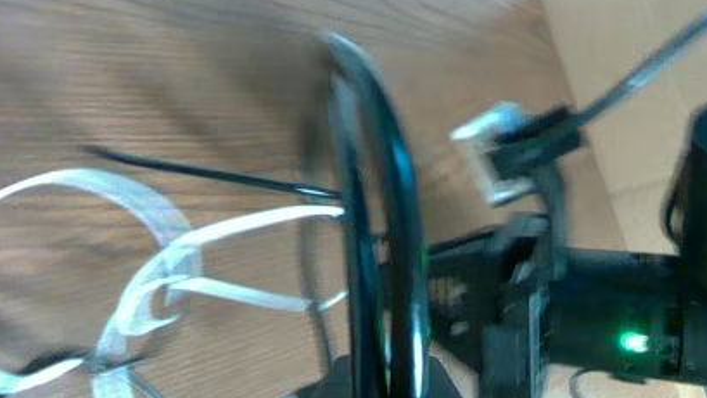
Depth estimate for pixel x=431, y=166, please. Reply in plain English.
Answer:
67.0 cm.
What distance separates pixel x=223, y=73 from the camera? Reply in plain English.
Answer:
That's 51.6 cm.
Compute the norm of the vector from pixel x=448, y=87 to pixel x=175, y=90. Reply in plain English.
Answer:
~38.8 cm
